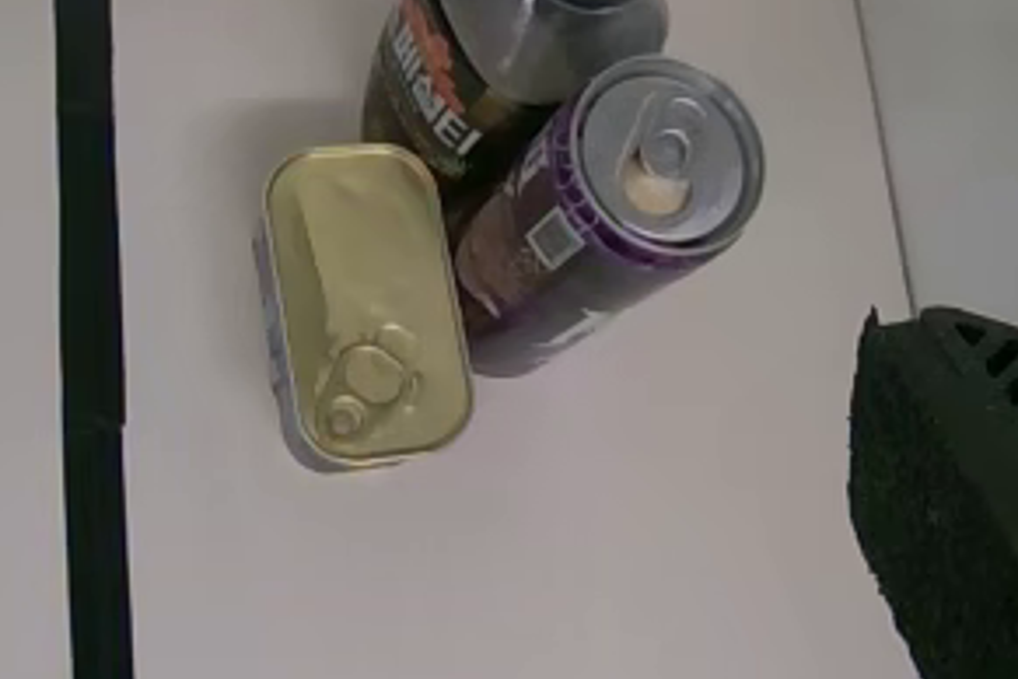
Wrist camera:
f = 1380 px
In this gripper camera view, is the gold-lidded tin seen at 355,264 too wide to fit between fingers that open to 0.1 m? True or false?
false

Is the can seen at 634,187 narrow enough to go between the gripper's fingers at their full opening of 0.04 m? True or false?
false

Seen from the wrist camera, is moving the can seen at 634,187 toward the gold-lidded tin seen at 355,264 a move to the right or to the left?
left

